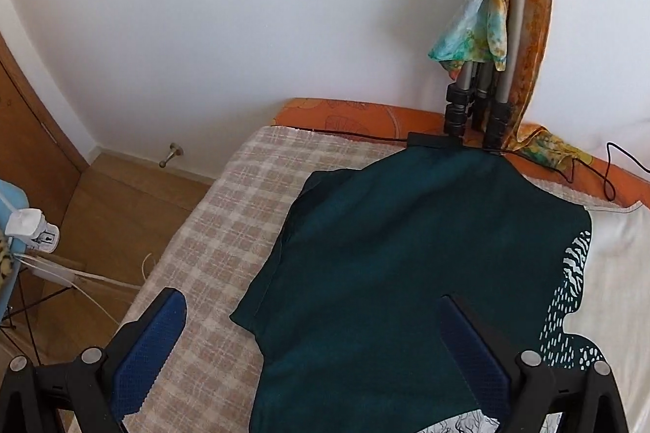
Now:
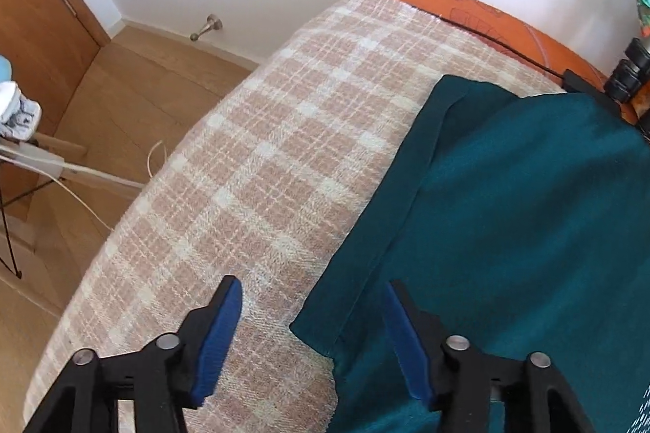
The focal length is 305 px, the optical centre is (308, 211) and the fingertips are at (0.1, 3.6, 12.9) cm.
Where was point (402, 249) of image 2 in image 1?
[284, 278]
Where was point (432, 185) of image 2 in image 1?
[298, 241]
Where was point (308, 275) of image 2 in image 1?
[239, 301]
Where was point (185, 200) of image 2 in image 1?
[175, 277]
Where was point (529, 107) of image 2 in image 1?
[362, 174]
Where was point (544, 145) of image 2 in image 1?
[373, 195]
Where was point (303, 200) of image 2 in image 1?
[236, 266]
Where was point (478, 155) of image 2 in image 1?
[325, 217]
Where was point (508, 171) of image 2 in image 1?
[345, 219]
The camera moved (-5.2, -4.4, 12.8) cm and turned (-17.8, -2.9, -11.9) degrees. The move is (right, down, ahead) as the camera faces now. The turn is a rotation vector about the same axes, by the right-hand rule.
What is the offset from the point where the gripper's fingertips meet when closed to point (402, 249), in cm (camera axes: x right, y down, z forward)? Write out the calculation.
In image 1: (284, 278)
Lens distortion: small
Without the rotation = (284, 278) rotated by (17.8, 2.9, 11.9) degrees = (297, 178)
Parallax in x = 297 - 402 = -105 px
Pixels from centre = 297 - 308 = -11 px
Depth = (focal length * move right - pixels from centre * move ahead) / parallax = (305 * (-5.2) - (-11) * 12.8) / (-105) = (-1586 - (-140.8)) / (-105) = -1445.2 / (-105) = 13.8 cm
Right of the camera: about 4.5 cm
Down from the camera: about 1.8 cm
From the fingertips = (right, down, depth) - fingertips = (4.5, 1.8, 13.8) - (0.1, 3.6, 12.9) = (4.4, -1.8, 0.9) cm
Between the fingers? maybe
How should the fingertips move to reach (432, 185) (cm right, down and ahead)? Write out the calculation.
In image 1: (298, 241)
Lens distortion: small
Without the rotation = (298, 241) rotated by (17.8, 2.9, 11.9) degrees = (317, 145)
Parallax in x = 317 - 432 = -115 px
Pixels from centre = 317 - 308 = 9 px
Depth = (focal length * move right - pixels from centre * move ahead) / parallax = (305 * (-5.2) - 9 * 12.8) / (-115) = (-1586 - 115.2) / (-115) = -1701.2 / (-115) = 14.8 cm
Right of the camera: about 6.4 cm
Down from the camera: about -1.4 cm
From the fingertips = (right, down, depth) - fingertips = (6.4, -1.4, 14.8) - (0.1, 3.6, 12.9) = (6.3, -5.0, 1.9) cm
Between the fingers? no
